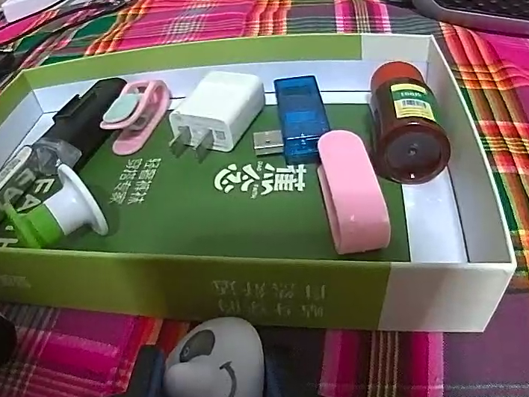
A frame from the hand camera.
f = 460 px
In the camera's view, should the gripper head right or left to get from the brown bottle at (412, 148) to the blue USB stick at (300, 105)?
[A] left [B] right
A

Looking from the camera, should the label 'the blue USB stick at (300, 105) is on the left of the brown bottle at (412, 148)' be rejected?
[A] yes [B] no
B

